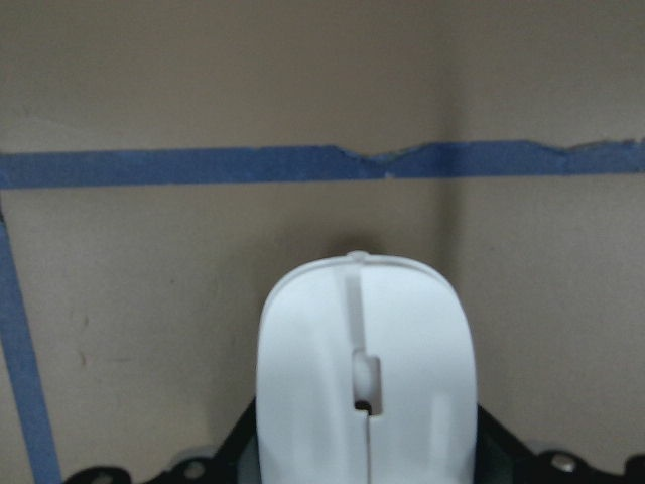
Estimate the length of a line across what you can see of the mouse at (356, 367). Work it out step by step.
Real span ≈ 5.8 cm
Opposite edges: (257, 367), (474, 367)
Span in pixels = 474 - 257 = 217 px
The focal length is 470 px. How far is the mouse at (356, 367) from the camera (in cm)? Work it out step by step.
Distance from the camera = focal length * real span / span in pixels = 470 * 5.8 / 217 = 12.6 cm
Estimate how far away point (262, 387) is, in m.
0.124
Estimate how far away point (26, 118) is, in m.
0.130
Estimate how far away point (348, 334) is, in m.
0.124
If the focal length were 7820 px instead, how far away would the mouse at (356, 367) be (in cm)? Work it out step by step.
Distance from the camera = focal length * real span / span in pixels = 7820 * 5.8 / 217 = 209.0 cm
